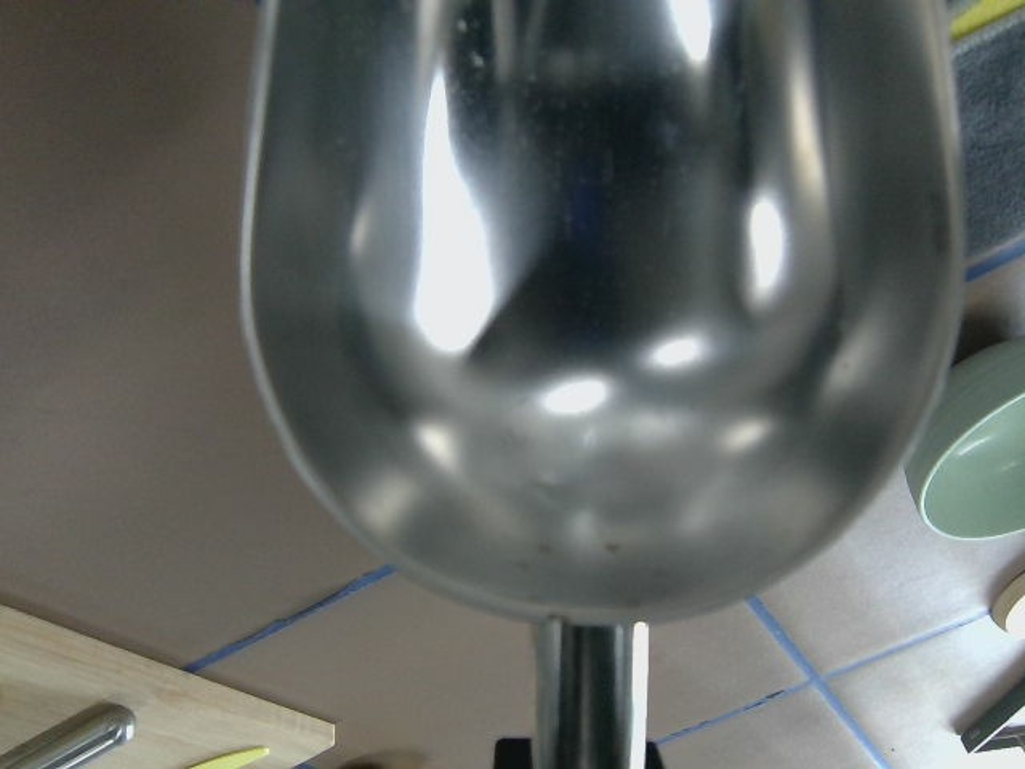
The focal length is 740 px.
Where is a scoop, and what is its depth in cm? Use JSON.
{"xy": [599, 268], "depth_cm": 9.3}
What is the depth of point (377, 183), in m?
0.097
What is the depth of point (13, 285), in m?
0.293
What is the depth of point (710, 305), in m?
0.095
